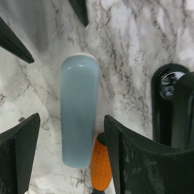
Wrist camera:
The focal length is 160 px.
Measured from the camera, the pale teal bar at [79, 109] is 12.1 centimetres away.
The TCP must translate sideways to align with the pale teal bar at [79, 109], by 0.8 centimetres to the right.
